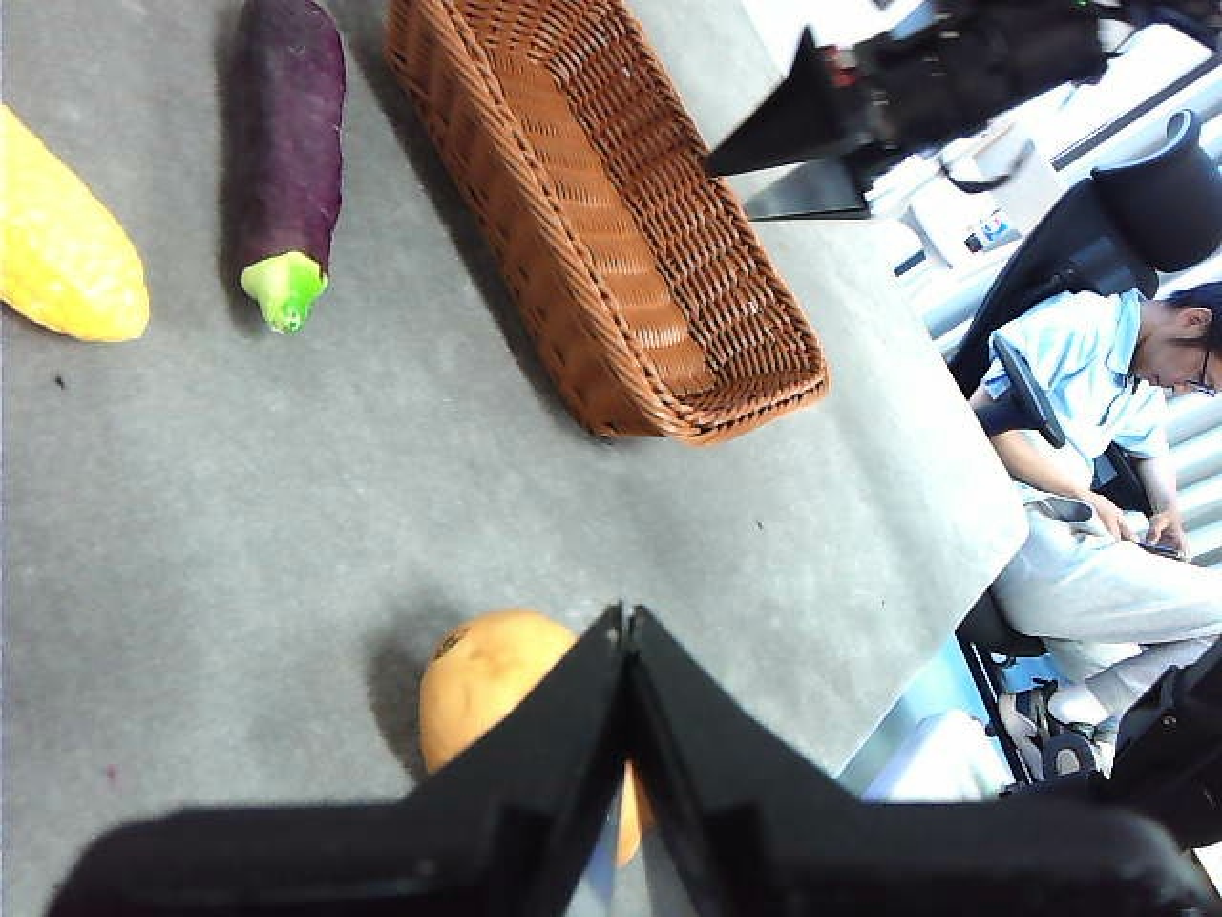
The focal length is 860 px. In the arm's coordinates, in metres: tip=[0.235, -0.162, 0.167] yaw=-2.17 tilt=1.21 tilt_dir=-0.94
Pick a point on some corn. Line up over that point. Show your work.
Corn: pixel (67, 251)
Where the gripper would land: (208, 873)
Gap right in the picture ≈ -0.098 m
Gap up in the picture ≈ 0.129 m
Picture right, in the arm's axes = (cos(yaw), sin(yaw)) = (cos(-2.17), sin(-2.17)) = (-0.564, -0.826)
Picture up, in the arm's axes = (-sin(yaw), cos(yaw)) = (0.826, -0.564)
Move = gap right × picture right + gap up × picture up = -0.098 × (-0.564, -0.826) + 0.129 × (0.826, -0.564) = (0.162, 0.008) m
New position = tip + move = (0.235, -0.162) + (0.162, 0.008) = (0.397, -0.154) m
Distance to move = √(0.162² + 0.008²) = 0.162 m
Already lined up (within 0.02 m)? 0.162 ≥ 0.02, so no
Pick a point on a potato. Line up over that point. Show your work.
Potato: pixel (487, 690)
Where the gripper would land: (208, 873)
Gap right in the picture ≈ 0.046 m
Gap up in the picture ≈ 0.048 m
Picture right, in the arm's axes = (cos(yaw), sin(yaw)) = (cos(-2.17), sin(-2.17)) = (-0.564, -0.826)
Picture up, in the arm's axes = (-sin(yaw), cos(yaw)) = (0.826, -0.564)
Move = gap right × picture right + gap up × picture up = 0.046 × (-0.564, -0.826) + 0.048 × (0.826, -0.564) = (0.014, -0.065) m
New position = tip + move = (0.235, -0.162) + (0.014, -0.065) = (0.249, -0.227) m
Distance to move = √(0.014² + (-0.065)²) = 0.066 m
Already lined up (within 0.02 m)? 0.066 ≥ 0.02, so no
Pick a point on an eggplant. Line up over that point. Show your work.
Eggplant: pixel (289, 144)
Where the gripper would land: (208, 873)
Gap right in the picture ≈ -0.062 m (as if seen from straight overhead; perspective puts the point's pixel right of the landing spot)
Gap up in the picture ≈ 0.227 m
Picture right, in the arm's axes = (cos(yaw), sin(yaw)) = (cos(-2.17), sin(-2.17)) = (-0.564, -0.826)
Picture up, in the arm's axes = (-sin(yaw), cos(yaw)) = (0.826, -0.564)
Move = gap right × picture right + gap up × picture up = -0.062 × (-0.564, -0.826) + 0.227 × (0.826, -0.564) = (0.222, -0.077) m
New position = tip + move = (0.235, -0.162) + (0.222, -0.077) = (0.457, -0.239) m
Distance to move = √(0.222² + (-0.077)²) = 0.235 m
Already lined up (within 0.02 m)? 0.235 ≥ 0.02, so no
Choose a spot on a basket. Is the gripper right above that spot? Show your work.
Basket: pixel (611, 213)
Where the gripper would land: (208, 873)
Gap right in the picture ≈ 0.113 m
Gap up in the picture ≈ 0.393 m
Picture right, in the arm's axes = (cos(yaw), sin(yaw)) = (cos(-2.17), sin(-2.17)) = (-0.564, -0.826)
Picture up, in the arm's axes = (-sin(yaw), cos(yaw)) = (0.826, -0.564)
Move = gap right × picture right + gap up × picture up = 0.113 × (-0.564, -0.826) + 0.393 × (0.826, -0.564) = (0.261, -0.315) m
New position = tip + move = (0.235, -0.162) + (0.261, -0.315) = (0.496, -0.477) m
Distance to move = √(0.261² + (-0.315)²) = 0.409 m
Lined up (within 0.02 m)? 0.409 ≥ 0.02, so no
